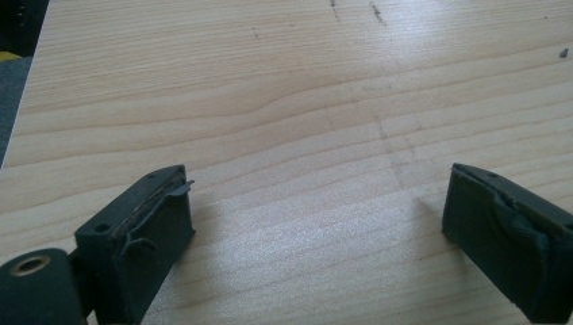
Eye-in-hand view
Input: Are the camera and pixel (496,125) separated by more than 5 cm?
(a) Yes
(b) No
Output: (a)
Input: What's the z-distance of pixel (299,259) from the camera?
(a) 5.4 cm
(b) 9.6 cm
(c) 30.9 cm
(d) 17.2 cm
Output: (b)
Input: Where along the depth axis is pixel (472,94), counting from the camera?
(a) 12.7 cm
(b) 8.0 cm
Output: (a)
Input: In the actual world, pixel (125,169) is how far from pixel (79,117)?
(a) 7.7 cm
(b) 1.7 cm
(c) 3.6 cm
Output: (c)
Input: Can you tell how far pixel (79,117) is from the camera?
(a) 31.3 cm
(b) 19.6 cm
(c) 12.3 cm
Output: (c)
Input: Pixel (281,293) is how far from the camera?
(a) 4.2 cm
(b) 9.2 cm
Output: (b)
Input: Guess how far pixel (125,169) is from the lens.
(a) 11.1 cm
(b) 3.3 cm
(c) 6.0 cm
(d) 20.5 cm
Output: (a)
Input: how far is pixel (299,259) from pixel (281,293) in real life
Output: 1.2 cm
